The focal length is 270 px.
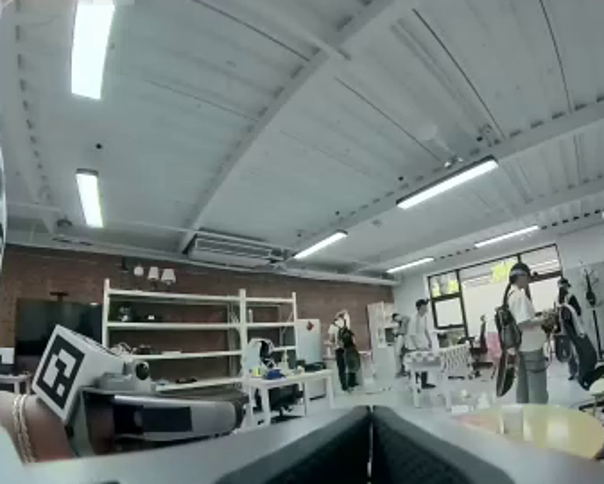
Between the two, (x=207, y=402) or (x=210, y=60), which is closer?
(x=207, y=402)

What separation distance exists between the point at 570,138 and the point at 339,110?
267.9 cm

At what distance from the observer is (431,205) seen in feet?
12.58

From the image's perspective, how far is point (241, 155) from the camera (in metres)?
2.56

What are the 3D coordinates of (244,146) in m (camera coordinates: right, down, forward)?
(-0.543, -0.880, 2.517)

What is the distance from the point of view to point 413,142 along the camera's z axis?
101.60 inches

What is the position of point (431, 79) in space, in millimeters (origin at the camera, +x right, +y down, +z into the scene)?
(944, -1325, 1836)

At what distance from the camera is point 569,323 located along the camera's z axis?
1.64m

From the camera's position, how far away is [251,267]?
5435 millimetres

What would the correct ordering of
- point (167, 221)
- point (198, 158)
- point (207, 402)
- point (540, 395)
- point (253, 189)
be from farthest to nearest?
point (167, 221)
point (253, 189)
point (198, 158)
point (540, 395)
point (207, 402)

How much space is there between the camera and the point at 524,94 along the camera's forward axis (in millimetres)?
1737

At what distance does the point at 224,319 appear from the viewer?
15.920 ft

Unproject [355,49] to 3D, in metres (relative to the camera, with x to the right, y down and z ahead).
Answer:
(0.270, -1.197, 1.492)

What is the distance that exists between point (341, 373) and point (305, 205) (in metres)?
3.35

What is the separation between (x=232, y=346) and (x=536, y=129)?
5.42 meters

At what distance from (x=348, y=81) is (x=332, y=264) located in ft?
13.31

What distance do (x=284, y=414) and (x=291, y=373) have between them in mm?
1018

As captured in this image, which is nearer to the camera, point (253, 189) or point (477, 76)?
point (477, 76)

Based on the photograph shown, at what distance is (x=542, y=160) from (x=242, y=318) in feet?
16.23

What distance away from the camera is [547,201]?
3224 mm

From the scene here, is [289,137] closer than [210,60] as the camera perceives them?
No

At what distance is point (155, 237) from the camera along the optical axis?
4530mm

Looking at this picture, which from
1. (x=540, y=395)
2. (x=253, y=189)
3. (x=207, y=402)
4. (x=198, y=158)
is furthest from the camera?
(x=253, y=189)
